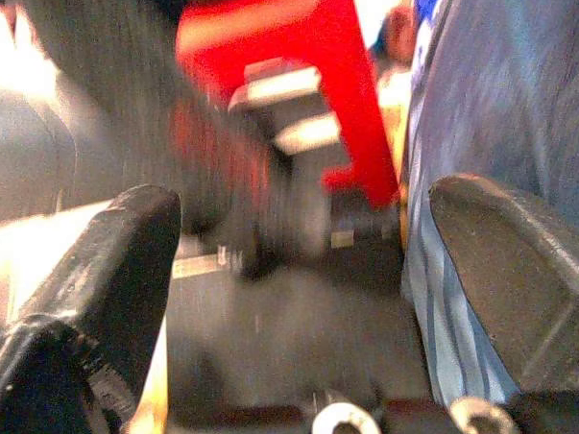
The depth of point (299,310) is 0.728 metres.
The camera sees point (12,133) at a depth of 0.172 metres.
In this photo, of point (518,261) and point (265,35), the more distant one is point (265,35).
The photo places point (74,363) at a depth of 0.056 metres.
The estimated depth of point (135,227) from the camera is 0.071 metres.
